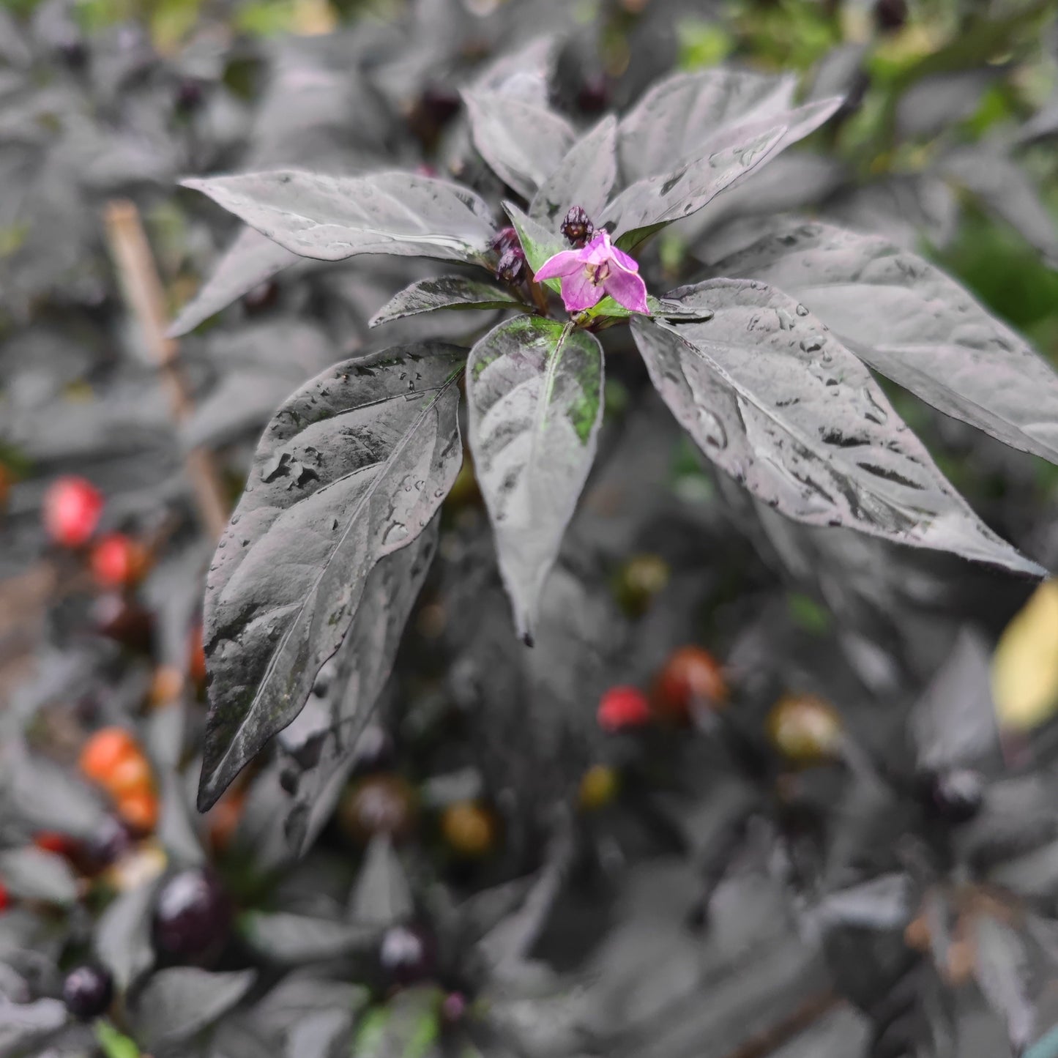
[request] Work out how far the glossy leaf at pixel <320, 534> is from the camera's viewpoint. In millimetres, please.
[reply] About 178 millimetres.
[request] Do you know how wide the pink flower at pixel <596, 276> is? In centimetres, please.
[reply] About 1.6 centimetres.
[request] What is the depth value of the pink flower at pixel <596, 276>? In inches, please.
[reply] About 7.4 inches.
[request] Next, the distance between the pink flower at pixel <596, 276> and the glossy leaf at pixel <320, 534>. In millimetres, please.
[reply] About 56 millimetres.
